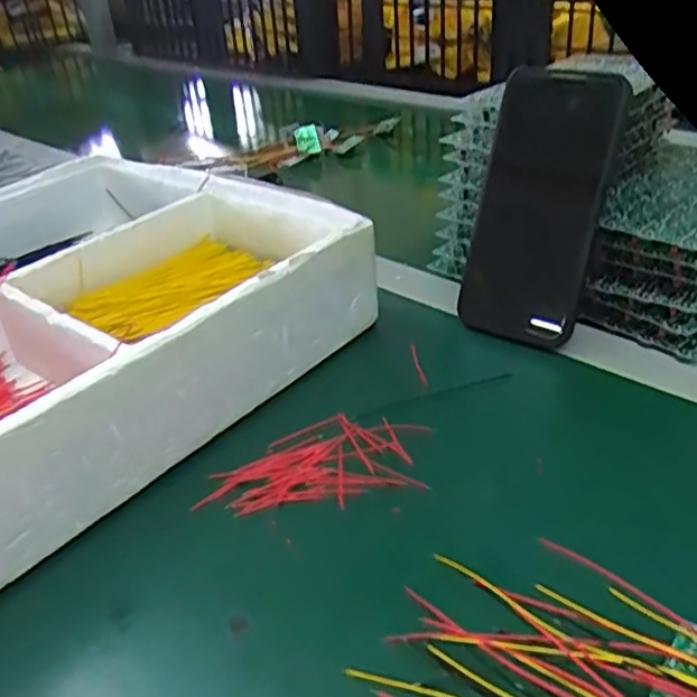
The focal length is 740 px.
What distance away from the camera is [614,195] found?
1.593 feet

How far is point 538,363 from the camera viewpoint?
0.466 m

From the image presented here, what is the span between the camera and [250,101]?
1305 mm

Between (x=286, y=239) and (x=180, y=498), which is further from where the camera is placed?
(x=286, y=239)

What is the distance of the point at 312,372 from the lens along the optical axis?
47.7 cm

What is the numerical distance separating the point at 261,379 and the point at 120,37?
1243 millimetres

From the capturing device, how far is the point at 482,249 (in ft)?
1.624

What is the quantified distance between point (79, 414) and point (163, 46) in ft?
4.113

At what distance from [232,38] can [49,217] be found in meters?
0.752

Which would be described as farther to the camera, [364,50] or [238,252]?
[364,50]

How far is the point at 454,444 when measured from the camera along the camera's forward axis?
15.89 inches

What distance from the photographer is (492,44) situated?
3.300 feet

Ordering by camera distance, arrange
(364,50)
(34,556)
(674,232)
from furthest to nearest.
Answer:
(364,50)
(674,232)
(34,556)

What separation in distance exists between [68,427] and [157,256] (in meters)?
0.227

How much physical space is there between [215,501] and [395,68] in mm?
892

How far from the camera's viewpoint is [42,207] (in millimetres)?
607

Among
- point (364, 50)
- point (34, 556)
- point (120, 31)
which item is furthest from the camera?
point (120, 31)

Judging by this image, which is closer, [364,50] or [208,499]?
[208,499]

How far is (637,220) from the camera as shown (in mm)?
452

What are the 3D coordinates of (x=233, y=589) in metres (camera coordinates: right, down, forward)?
(-0.053, 0.110, 0.337)

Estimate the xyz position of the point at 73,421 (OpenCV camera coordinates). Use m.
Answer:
(-0.127, 0.034, 0.341)

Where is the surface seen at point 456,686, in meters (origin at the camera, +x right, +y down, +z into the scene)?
(0.041, 0.128, 0.280)

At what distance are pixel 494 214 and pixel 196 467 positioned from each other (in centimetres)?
25.2
